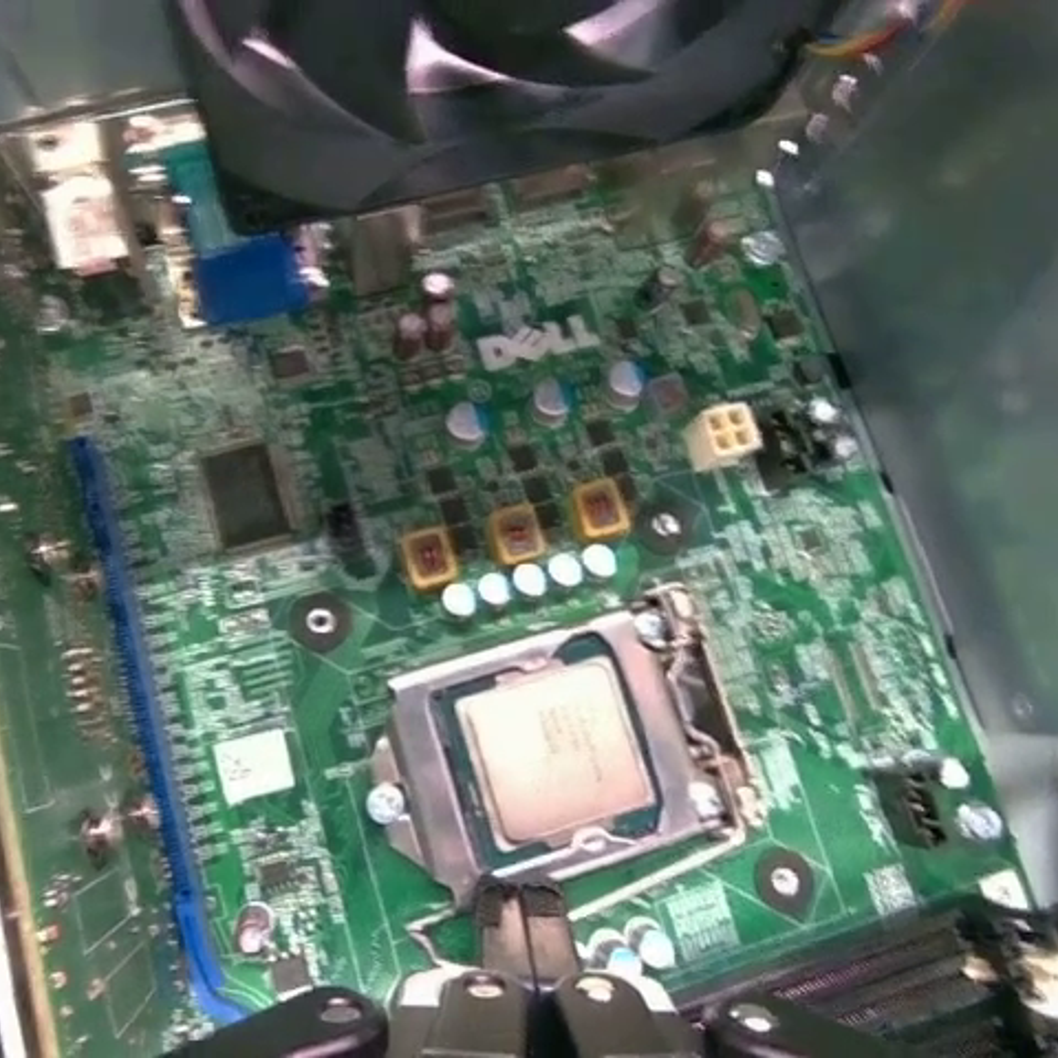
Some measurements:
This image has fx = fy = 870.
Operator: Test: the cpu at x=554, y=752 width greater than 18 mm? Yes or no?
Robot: Yes
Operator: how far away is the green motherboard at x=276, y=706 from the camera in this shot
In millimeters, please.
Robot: Around 173 mm
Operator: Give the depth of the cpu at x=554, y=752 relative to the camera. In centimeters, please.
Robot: Around 16.9 cm
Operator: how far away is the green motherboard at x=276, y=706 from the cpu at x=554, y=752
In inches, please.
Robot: Around 2.2 in
